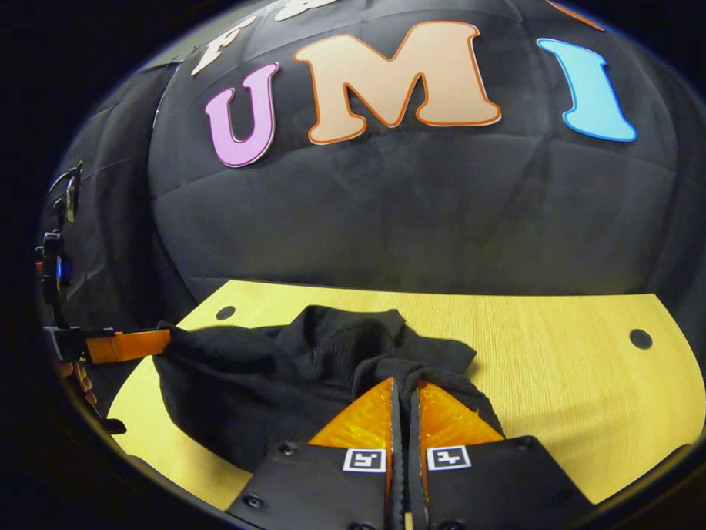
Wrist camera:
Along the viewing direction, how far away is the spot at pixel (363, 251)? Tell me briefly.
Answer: The distance between the lens and the spot at pixel (363, 251) is 51.5 cm.
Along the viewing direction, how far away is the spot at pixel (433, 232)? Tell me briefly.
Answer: From the lens, the spot at pixel (433, 232) is about 43.9 cm away.
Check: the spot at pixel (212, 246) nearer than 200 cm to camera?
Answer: Yes.
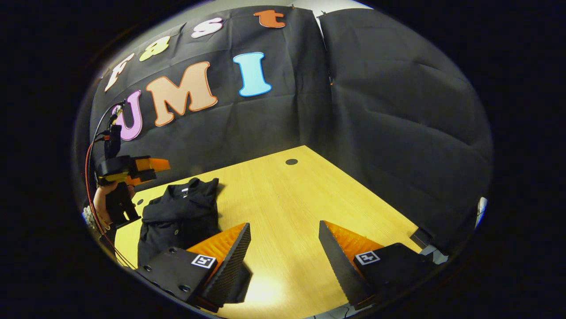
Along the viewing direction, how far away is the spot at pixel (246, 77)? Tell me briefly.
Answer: The distance between the lens and the spot at pixel (246, 77) is 54.4 cm.
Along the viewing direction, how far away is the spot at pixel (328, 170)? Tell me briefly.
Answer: From the lens, the spot at pixel (328, 170) is about 49.0 cm away.
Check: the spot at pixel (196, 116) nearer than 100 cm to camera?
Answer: Yes.
